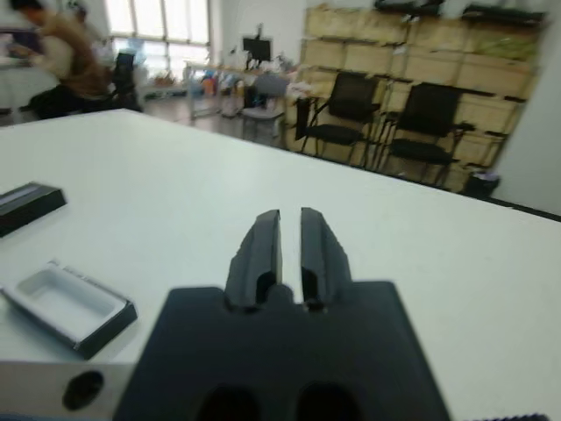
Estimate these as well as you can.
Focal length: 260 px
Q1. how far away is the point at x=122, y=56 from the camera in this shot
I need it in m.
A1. ~2.323 meters

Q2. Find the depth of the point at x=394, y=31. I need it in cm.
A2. ~262.0 centimeters

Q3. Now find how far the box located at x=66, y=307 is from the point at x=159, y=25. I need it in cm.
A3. ~534.2 centimeters

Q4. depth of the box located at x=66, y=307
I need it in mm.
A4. ~227 millimeters

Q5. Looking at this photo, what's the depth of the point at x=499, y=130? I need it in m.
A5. ~2.394 meters

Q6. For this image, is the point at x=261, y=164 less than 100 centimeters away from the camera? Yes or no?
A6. Yes

